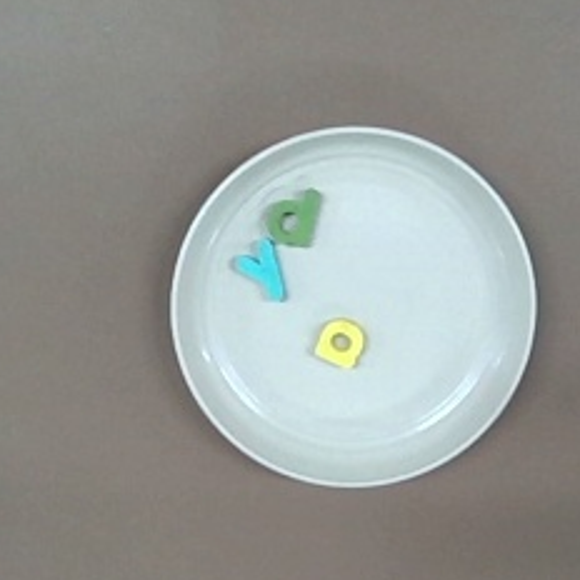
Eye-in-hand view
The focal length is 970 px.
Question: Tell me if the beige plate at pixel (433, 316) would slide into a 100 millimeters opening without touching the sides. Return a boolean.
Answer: false

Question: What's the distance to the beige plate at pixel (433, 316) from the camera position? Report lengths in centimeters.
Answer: 54.7

